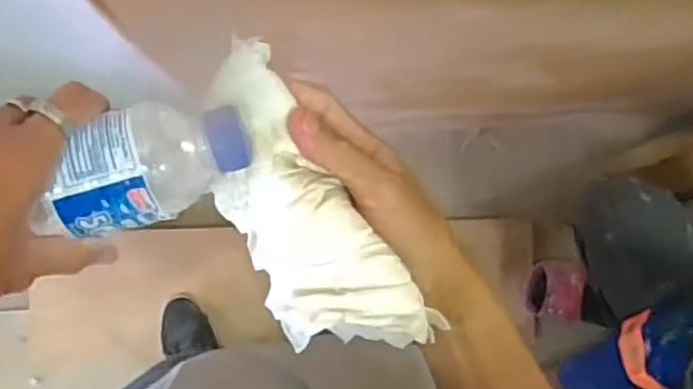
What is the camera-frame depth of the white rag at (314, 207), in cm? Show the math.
Edge pixels: (233, 38), (431, 343)
Real span across the view ≈ 18.6 cm
Span in the image = √((431 - 233)² + (343 - 38)²) = 364 px
Focal length ≈ 690 px
Depth = focal length × real span / span in the image = 690 × 18.6 / 364 = 35.3 cm
